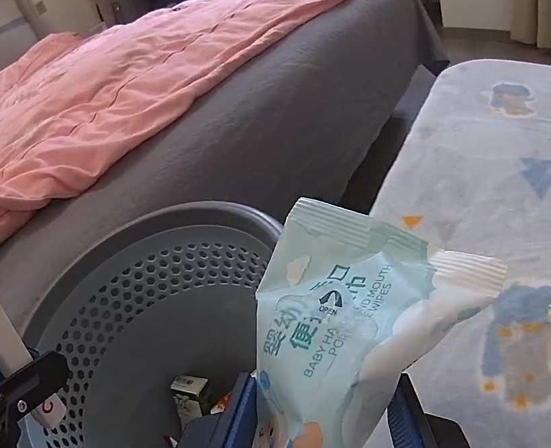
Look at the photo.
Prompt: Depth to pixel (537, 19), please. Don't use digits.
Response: Fifty-four inches.

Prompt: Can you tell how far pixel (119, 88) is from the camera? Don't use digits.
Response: Twenty-three inches.

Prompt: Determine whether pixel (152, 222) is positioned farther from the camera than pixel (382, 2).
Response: No.

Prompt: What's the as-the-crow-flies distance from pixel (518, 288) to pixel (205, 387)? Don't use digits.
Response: Fourteen inches.

